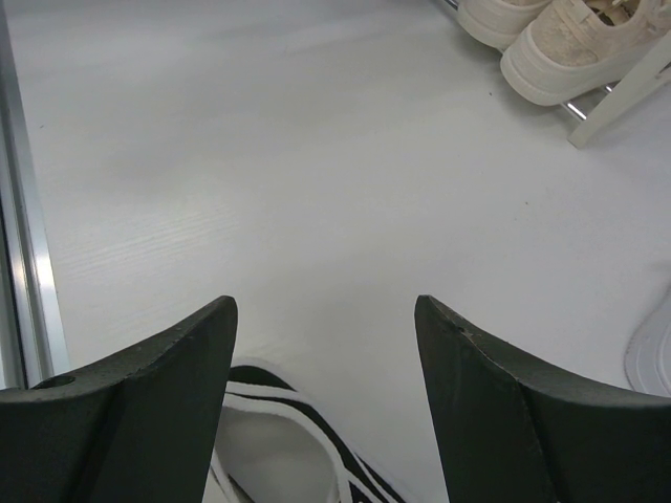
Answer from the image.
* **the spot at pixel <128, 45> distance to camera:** 42.4 cm.
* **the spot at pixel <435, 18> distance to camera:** 49.1 cm.
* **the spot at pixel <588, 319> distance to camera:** 35.7 cm.
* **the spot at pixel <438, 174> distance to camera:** 40.1 cm.
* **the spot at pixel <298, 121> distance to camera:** 40.8 cm.
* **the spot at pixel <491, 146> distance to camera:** 42.2 cm.
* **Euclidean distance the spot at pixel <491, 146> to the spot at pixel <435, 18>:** 19.1 cm.
